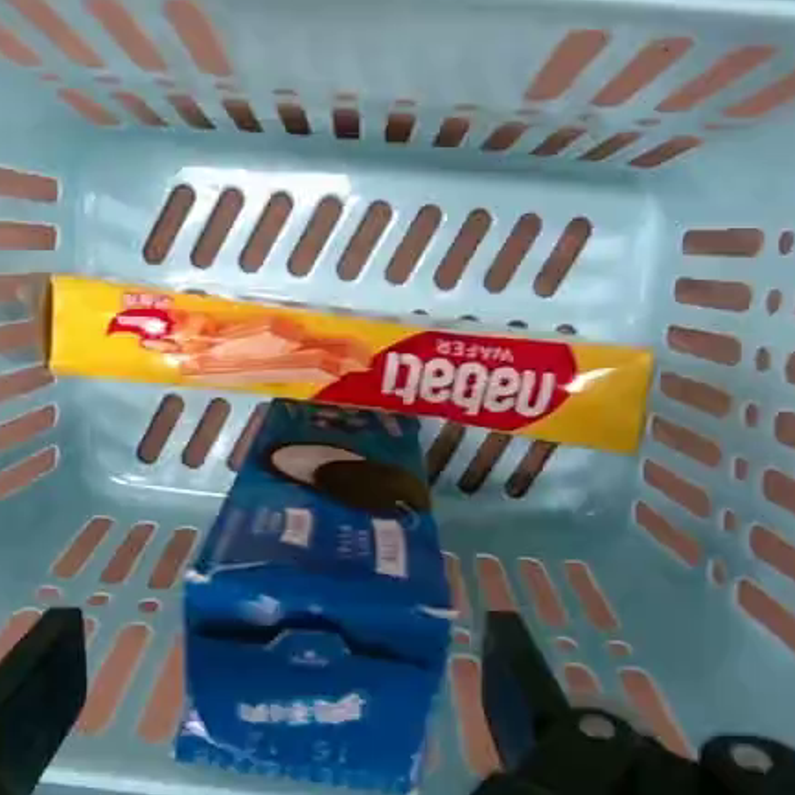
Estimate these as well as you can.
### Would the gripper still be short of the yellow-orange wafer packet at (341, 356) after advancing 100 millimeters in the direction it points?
No.

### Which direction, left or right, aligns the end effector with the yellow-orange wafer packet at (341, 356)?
For alignment with the yellow-orange wafer packet at (341, 356), the direction of travel is right.

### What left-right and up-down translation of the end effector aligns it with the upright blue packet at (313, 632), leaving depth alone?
Aligning the claw with the upright blue packet at (313, 632) in the gripper's own frame takes 6 millimeters to the right and 4 millimeters down.

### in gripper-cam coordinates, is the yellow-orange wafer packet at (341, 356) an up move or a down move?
Judging by the wrist camera, the tool tip reaches alignment with the yellow-orange wafer packet at (341, 356) by moving up.

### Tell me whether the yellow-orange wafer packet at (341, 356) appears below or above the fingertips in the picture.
In the picture, the yellow-orange wafer packet at (341, 356) is above the fingertips.

